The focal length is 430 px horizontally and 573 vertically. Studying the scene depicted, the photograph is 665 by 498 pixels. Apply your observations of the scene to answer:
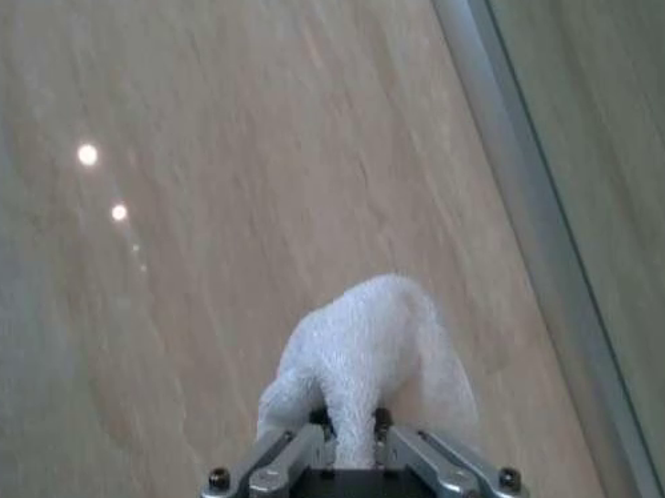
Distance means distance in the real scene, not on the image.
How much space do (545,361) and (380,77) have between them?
0.753 ft

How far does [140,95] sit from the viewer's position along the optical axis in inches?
12.96

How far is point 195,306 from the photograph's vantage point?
31.7 centimetres

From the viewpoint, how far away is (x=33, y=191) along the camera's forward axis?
302 millimetres

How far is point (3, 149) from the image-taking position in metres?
0.301

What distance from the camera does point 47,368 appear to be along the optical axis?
0.947 feet

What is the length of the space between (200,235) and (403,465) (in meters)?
0.217

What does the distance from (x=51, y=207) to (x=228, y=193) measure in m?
0.123

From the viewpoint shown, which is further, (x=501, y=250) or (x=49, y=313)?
(x=501, y=250)

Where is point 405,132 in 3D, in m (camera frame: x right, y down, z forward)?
(0.063, -0.074, 0.374)

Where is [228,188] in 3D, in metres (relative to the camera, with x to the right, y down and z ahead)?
(-0.080, -0.035, 0.335)

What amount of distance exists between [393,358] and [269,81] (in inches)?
8.64

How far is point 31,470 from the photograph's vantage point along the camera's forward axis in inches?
10.98

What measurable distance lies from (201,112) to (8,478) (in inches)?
9.15

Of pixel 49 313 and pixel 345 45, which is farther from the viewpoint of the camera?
pixel 345 45

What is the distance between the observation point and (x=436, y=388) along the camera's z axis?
0.212 metres

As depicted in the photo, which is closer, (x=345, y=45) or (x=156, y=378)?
(x=156, y=378)

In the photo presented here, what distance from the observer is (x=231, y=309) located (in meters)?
0.323

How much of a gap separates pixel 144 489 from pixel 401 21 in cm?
34.7

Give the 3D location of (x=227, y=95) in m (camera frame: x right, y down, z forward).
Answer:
(-0.083, -0.091, 0.345)

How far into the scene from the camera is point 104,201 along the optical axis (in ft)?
1.025
